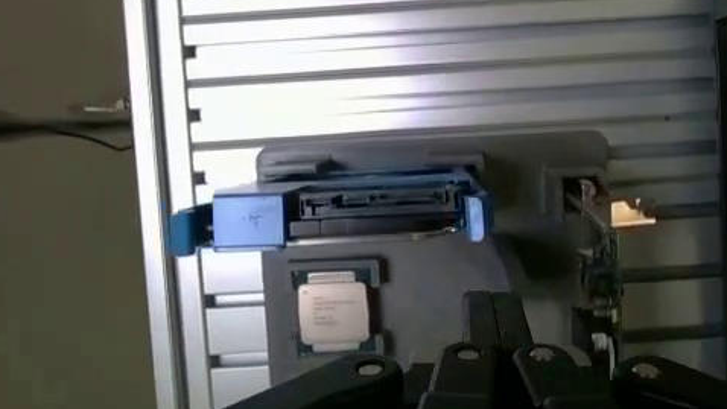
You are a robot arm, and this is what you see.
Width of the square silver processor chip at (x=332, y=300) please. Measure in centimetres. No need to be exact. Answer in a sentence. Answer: A grasp on the square silver processor chip at (x=332, y=300) requires a jaw opening of about 4 centimetres.
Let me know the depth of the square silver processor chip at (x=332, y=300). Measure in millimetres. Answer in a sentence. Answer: The depth of the square silver processor chip at (x=332, y=300) is 358 millimetres.
